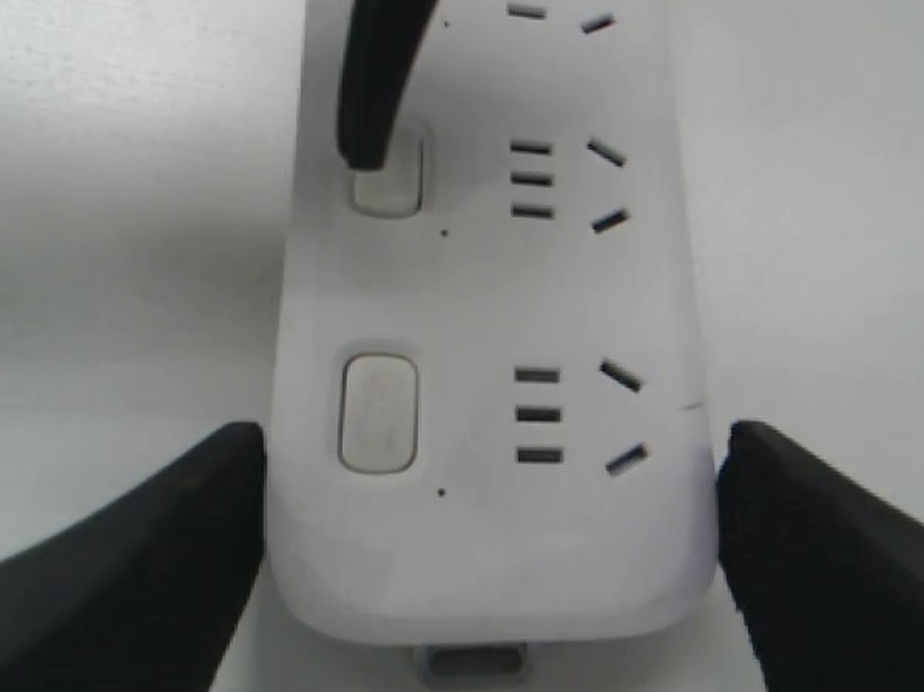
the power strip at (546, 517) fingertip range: 0.3 inches
